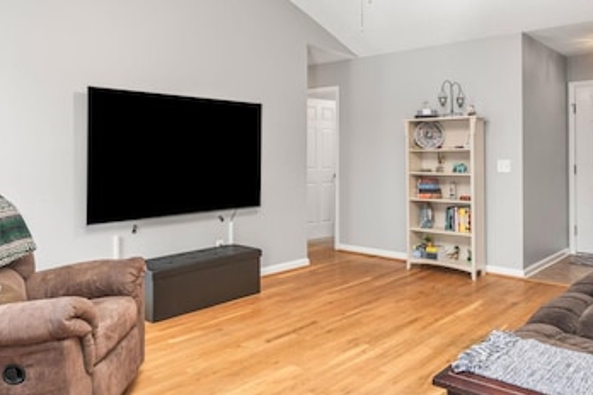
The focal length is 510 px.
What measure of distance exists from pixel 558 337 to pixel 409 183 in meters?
3.46

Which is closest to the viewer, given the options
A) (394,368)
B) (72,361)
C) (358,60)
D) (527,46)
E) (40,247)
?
(72,361)

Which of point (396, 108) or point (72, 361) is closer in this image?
point (72, 361)

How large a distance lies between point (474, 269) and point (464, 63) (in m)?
2.07

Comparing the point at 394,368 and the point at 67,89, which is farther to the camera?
the point at 67,89

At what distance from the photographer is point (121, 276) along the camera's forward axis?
262cm

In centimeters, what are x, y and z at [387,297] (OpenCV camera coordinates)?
(75, 81, 431)

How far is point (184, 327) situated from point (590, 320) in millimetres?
2467

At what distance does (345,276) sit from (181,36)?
2.66 m

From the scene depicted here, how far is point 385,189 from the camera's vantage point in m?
5.81

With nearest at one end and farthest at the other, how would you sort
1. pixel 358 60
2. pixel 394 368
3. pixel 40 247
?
pixel 394 368
pixel 40 247
pixel 358 60

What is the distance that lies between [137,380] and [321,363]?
3.26ft

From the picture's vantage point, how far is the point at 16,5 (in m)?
3.25

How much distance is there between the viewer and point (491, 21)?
4.70 m

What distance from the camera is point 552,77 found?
18.3ft

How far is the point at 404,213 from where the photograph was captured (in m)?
5.65

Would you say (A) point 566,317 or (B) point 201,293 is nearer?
(A) point 566,317

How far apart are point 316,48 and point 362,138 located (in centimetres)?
119

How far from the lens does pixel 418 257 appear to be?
211 inches

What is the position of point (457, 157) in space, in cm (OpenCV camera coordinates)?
(168, -43, 532)

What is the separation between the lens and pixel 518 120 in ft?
16.0

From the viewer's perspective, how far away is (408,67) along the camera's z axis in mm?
5557

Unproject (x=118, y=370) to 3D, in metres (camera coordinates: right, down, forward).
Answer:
(-0.80, 0.77, 2.37)
